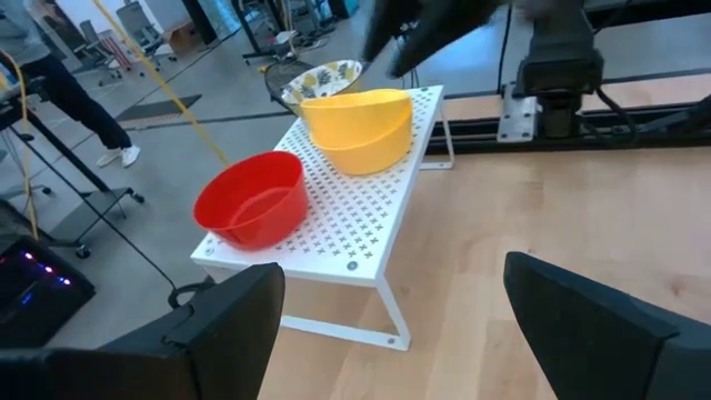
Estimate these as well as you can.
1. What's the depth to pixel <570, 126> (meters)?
approx. 0.499 meters
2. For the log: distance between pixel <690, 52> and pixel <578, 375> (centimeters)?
approx. 299.3 centimeters
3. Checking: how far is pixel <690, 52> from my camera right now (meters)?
approx. 2.144 meters
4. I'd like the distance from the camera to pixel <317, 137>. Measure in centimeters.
approx. 36.9 centimeters
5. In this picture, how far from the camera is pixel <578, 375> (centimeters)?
approx. 7.6 centimeters
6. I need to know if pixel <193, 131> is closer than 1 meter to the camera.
no
